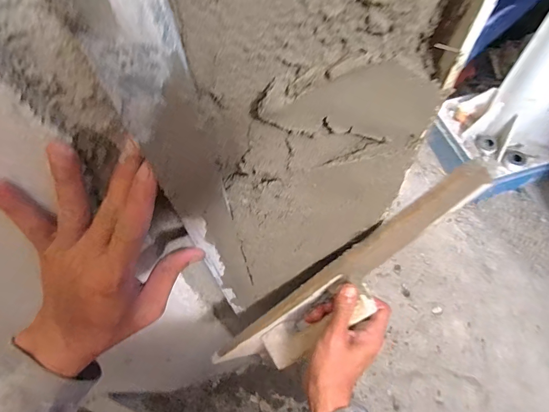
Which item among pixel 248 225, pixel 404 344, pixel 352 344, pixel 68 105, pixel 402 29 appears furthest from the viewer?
pixel 404 344

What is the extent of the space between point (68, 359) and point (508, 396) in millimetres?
1714

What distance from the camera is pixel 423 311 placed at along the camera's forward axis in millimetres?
1567

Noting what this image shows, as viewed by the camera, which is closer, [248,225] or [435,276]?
[248,225]

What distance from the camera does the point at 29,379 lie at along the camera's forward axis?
0.255 meters

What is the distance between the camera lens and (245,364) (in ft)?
4.468

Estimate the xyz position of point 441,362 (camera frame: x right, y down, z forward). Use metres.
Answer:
(0.699, 0.658, 1.460)

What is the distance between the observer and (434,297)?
1.603 meters

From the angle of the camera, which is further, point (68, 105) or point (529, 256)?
point (529, 256)

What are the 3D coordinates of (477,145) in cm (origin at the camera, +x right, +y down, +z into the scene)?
(102.1, -30.5, 175.0)

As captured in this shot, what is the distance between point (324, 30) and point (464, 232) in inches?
73.40

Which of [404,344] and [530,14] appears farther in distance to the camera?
[530,14]

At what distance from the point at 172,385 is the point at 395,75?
1.377 m

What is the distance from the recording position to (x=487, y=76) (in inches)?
81.24

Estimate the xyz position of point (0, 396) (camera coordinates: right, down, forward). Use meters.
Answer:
(-0.200, 0.139, 0.254)

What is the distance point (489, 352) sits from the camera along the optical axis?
1.477 metres

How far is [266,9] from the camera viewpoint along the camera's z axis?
0.152m

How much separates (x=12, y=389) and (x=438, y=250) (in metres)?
1.789

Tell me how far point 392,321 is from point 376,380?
0.837ft

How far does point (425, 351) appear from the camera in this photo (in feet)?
4.863

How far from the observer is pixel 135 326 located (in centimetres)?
27.6

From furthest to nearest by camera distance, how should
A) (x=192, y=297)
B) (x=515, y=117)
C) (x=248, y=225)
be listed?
(x=515, y=117) → (x=192, y=297) → (x=248, y=225)

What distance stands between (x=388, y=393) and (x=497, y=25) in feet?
5.987
